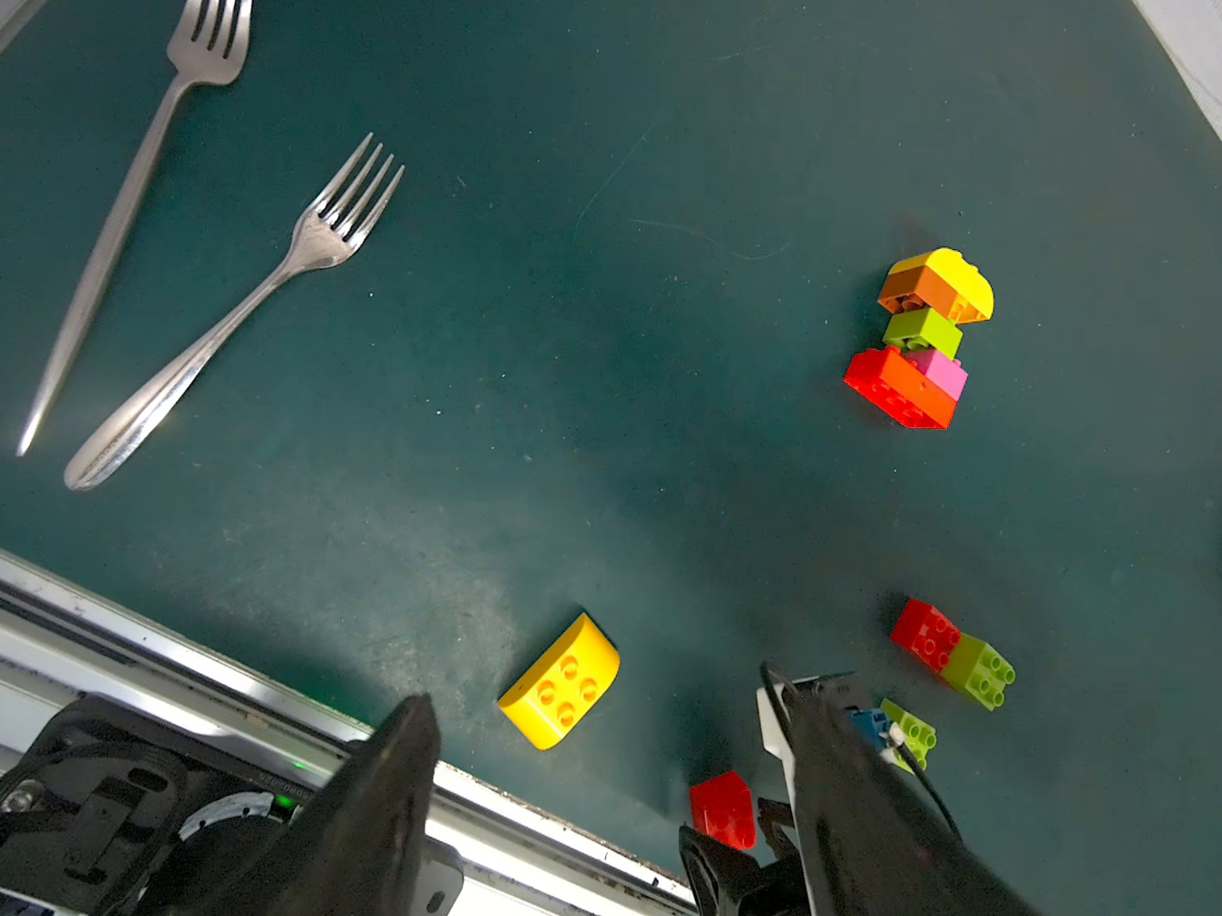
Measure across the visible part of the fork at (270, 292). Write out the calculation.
Physical span ≈ 18.8 cm
Edges: (91, 487), (393, 159)
Span in pixels = sqrt((393 - 91)^2 + (487 - 159)^2) = 446 px
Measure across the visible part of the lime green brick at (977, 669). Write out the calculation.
Physical span ≈ 3.9 cm
Edges: (952, 654), (1006, 687)
Span in pixels = sqrt((1006 - 952)^2 + (687 - 654)^2) = 63 px
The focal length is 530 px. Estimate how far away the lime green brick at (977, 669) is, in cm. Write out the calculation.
Distance from the camera = focal length * physical span / span in pixels = 530 * 3.9 / 63 = 32.8 cm
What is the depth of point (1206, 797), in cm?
47.0
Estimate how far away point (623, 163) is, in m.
0.301
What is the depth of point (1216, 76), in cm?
43.8
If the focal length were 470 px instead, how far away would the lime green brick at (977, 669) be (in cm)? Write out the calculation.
Distance from the camera = focal length * physical span / span in pixels = 470 * 3.9 / 63 = 29.1 cm
